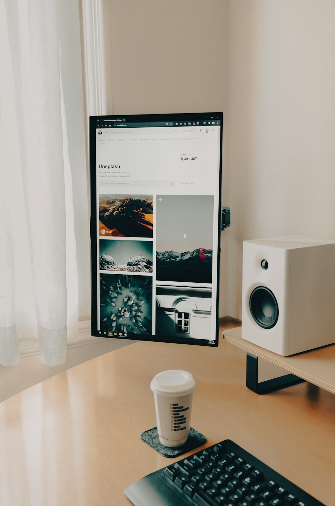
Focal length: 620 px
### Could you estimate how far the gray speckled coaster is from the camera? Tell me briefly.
The camera is 124 cm from the gray speckled coaster.

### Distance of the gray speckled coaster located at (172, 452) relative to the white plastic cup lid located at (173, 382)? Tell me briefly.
My estimate is 14 cm.

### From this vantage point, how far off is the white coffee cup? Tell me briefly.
Somewhere near 123 cm.

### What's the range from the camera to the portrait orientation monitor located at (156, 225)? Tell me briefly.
Roughly 153 cm.

